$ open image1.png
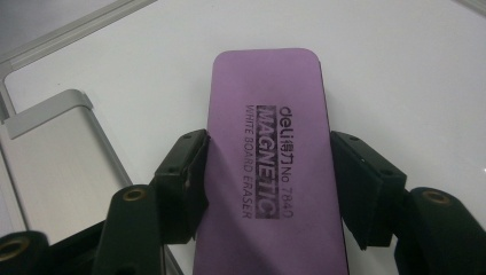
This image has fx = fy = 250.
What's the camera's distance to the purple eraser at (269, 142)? ~86 mm
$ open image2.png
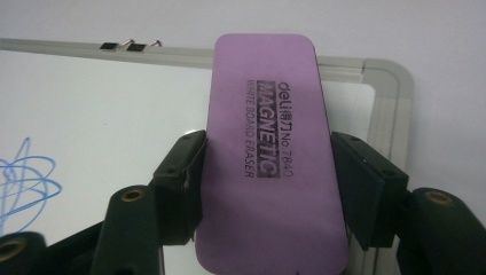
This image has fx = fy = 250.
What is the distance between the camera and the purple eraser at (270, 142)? ~94 mm
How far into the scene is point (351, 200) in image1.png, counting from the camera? ~75 mm
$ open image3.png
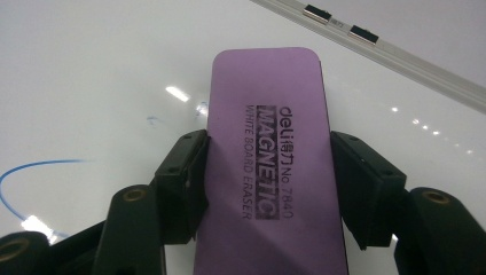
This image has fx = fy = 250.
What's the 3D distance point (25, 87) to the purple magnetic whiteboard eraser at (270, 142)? ~147 mm
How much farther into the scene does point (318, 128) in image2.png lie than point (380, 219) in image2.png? ~27 mm
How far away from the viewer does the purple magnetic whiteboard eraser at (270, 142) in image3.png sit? ~86 mm
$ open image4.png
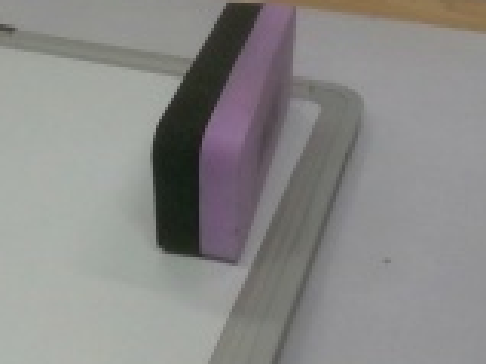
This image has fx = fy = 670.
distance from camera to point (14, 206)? ~245 mm
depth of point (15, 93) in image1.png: ~156 mm
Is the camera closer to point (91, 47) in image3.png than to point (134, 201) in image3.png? No
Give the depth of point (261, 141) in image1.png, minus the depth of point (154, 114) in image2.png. -85 mm
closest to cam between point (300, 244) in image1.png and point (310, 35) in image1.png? Point (300, 244) in image1.png
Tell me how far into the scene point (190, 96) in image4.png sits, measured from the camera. ~218 mm
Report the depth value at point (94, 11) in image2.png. ~292 mm
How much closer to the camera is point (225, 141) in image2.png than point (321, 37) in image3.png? 66 mm
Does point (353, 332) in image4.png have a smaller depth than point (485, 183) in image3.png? No
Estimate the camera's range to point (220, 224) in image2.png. ~83 mm
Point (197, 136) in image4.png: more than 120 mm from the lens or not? Yes
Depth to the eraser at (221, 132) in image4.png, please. ~205 mm
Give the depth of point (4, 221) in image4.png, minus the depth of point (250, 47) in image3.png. 82 mm
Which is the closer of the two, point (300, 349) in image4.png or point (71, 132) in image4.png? Point (300, 349) in image4.png
